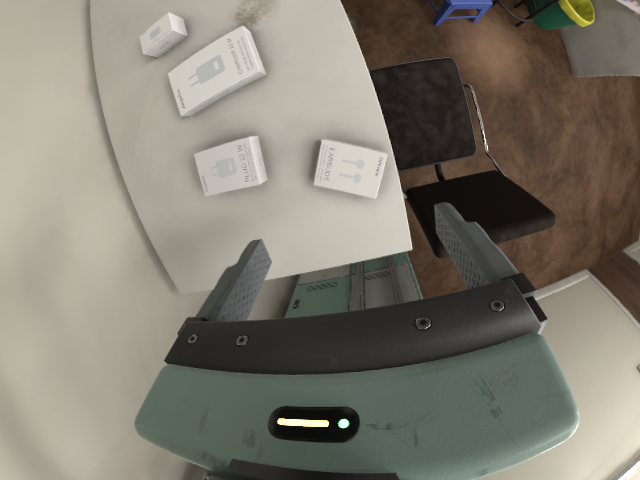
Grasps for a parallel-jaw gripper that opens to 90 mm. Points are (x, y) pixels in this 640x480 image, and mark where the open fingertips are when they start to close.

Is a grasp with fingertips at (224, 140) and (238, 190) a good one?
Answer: Yes

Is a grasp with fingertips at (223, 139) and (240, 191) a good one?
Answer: Yes

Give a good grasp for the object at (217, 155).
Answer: [[226, 137], [239, 192]]

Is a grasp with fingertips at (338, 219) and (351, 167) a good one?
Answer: No

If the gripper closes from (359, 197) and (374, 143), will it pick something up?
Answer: Yes

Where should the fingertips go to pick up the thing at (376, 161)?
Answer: [[343, 196], [356, 137]]

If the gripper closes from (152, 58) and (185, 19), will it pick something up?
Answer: Yes

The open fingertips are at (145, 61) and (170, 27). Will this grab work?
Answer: No

